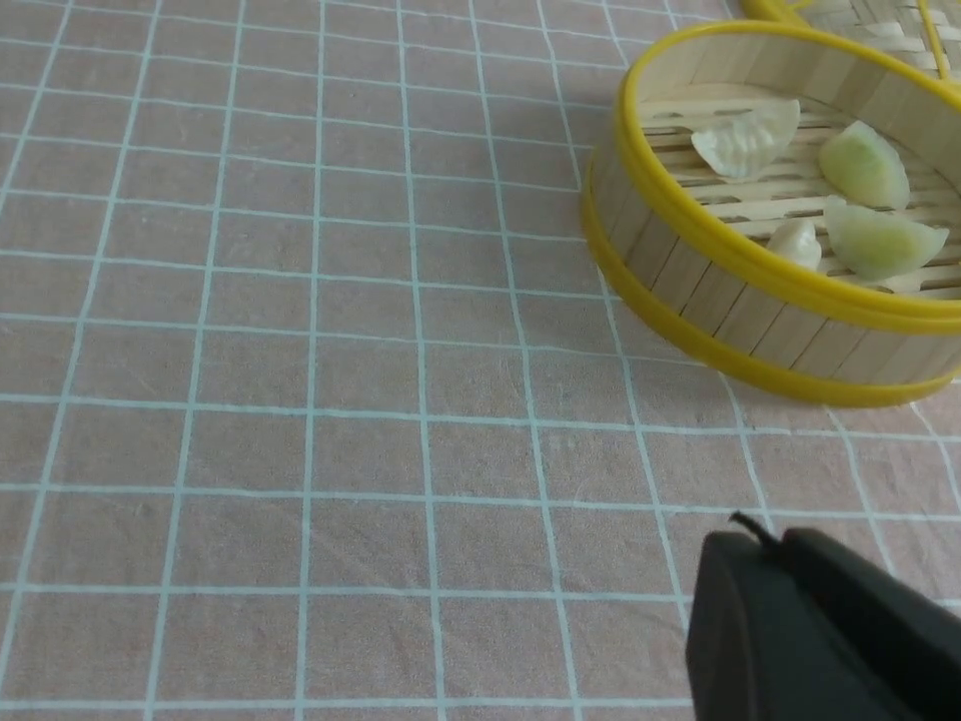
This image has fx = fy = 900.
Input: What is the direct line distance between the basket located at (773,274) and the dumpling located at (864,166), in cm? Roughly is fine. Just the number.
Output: 13
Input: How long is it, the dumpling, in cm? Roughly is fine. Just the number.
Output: 5
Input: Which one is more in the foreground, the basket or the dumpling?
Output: basket
